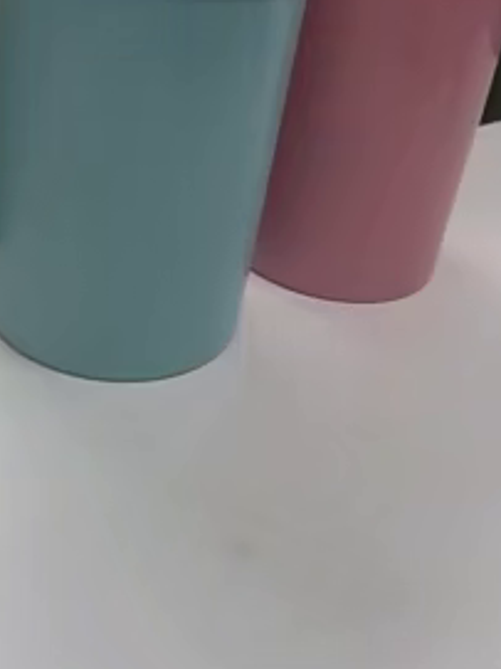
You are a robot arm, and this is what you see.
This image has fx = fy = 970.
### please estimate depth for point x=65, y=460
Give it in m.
0.432 m

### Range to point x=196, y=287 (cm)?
46.6 cm

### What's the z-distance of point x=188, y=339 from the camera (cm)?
48.6 cm

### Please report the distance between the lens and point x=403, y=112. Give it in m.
0.516 m

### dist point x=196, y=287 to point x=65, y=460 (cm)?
10.0 cm

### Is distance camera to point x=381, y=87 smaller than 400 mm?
No

